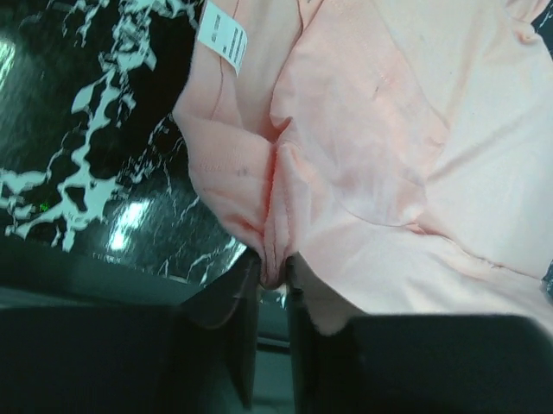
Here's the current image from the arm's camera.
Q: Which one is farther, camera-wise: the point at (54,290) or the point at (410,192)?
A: The point at (410,192).
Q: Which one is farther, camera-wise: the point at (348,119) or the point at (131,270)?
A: The point at (348,119).
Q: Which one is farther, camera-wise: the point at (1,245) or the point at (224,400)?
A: The point at (1,245).
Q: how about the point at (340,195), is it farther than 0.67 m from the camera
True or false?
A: False.
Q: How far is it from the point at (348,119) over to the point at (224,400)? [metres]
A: About 0.234 m.
